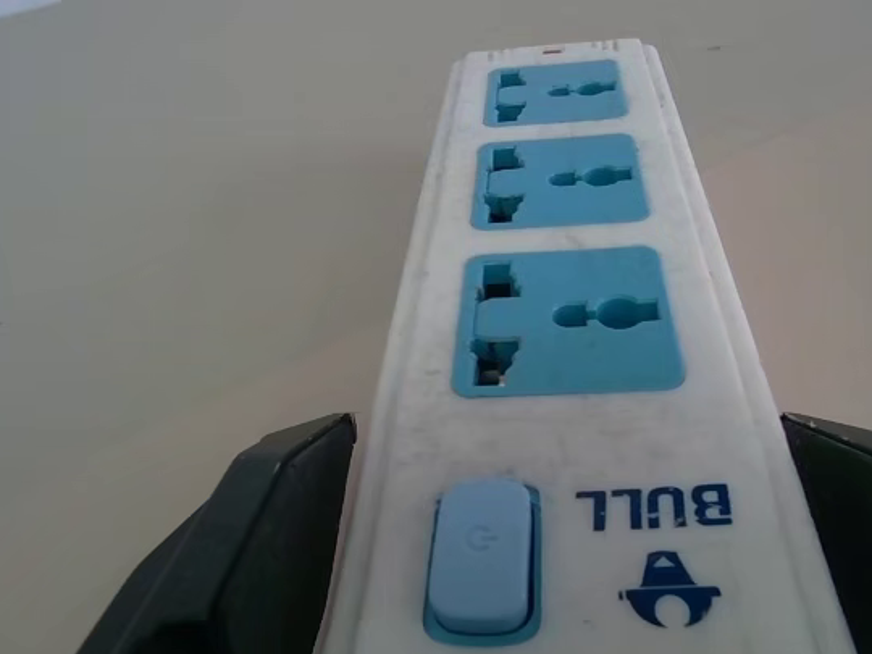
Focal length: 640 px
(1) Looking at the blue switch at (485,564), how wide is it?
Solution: 0.5 inches
